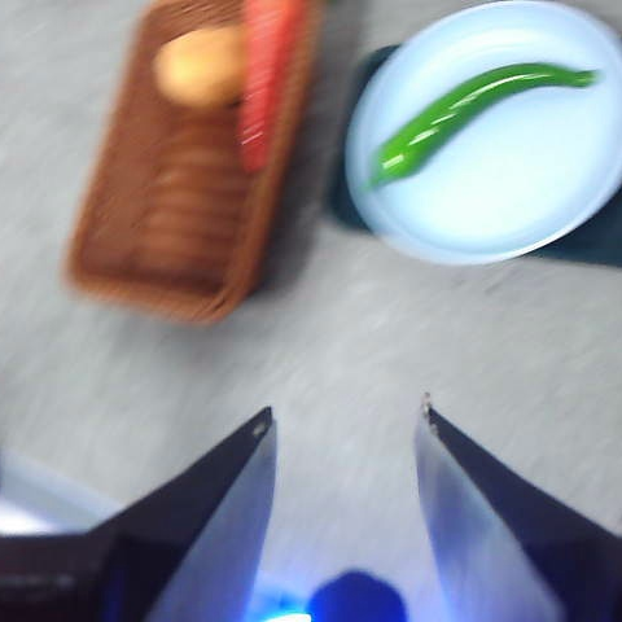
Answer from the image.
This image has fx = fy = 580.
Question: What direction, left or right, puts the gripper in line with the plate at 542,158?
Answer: right

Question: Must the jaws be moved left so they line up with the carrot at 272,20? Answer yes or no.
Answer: yes

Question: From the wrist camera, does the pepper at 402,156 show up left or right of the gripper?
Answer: right

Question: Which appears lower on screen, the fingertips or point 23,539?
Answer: point 23,539

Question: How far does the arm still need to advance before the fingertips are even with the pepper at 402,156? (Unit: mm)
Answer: 325mm

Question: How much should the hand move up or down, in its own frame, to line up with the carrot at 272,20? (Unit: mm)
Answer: up by 117mm

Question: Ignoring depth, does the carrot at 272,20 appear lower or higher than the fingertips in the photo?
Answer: higher

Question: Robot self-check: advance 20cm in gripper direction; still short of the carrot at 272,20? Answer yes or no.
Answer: yes

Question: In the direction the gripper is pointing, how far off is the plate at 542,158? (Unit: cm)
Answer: 30.7cm

